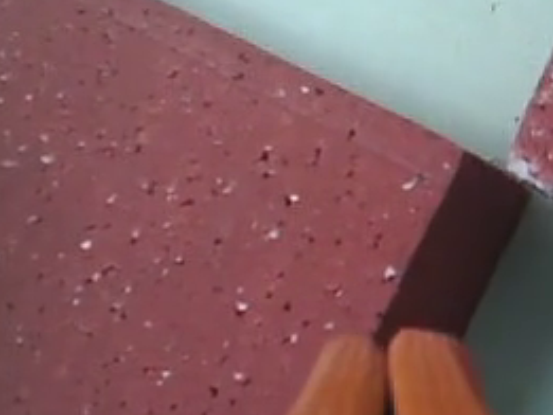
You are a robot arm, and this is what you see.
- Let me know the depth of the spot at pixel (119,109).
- Roughly 241 millimeters.
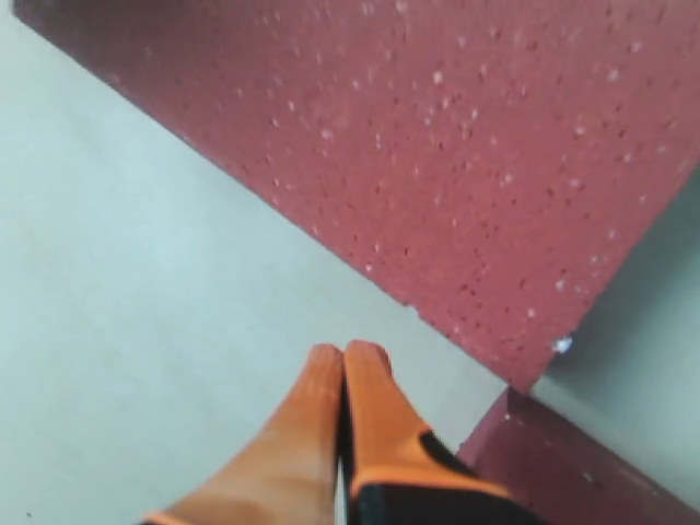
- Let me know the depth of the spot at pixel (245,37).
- Roughly 180 millimeters.
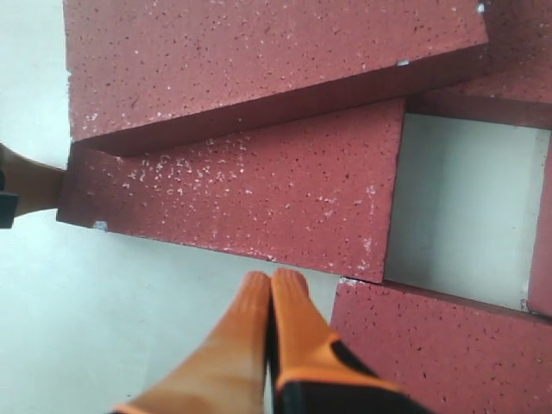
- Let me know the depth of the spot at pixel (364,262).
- Roughly 257 millimeters.
